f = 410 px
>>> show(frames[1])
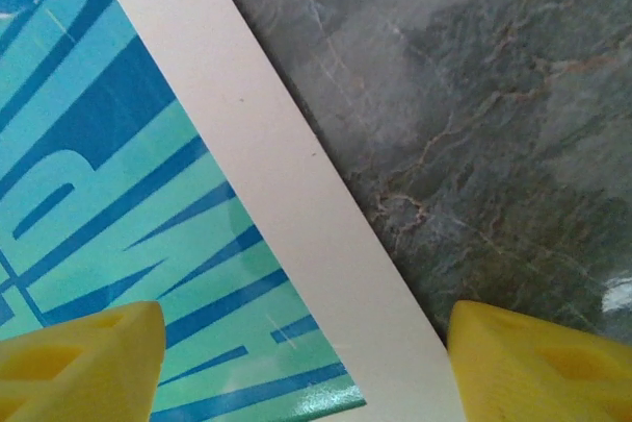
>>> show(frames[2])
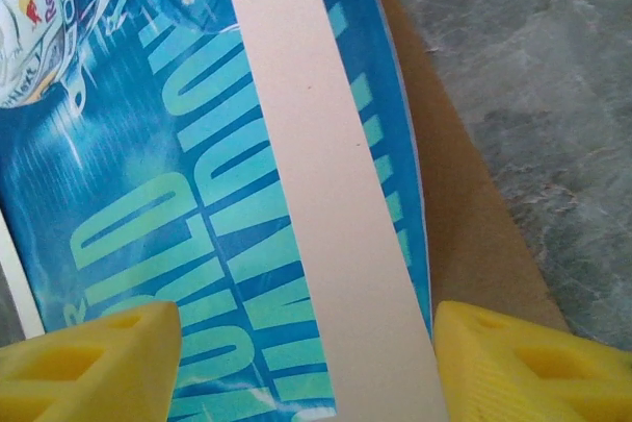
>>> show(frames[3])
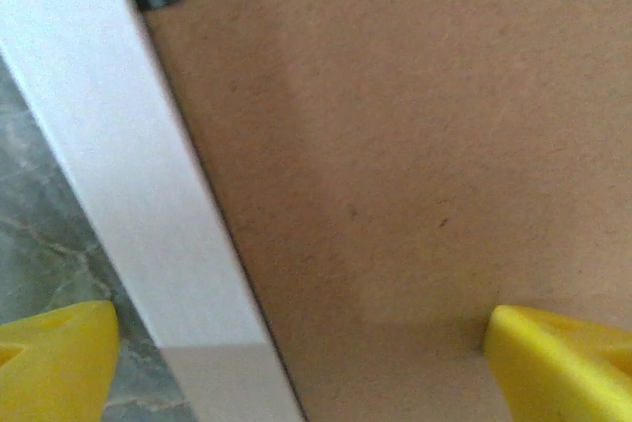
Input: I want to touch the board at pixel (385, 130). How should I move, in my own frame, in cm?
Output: The board at pixel (385, 130) is 1.5 centimetres right, 4.4 centimetres up and 0.7 centimetres forward.
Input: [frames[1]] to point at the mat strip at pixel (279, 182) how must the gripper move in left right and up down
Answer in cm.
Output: The move is 0.6 centimetres left and 2.7 centimetres up.
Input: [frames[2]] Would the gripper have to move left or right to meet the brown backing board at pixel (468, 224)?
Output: Right, that's it.
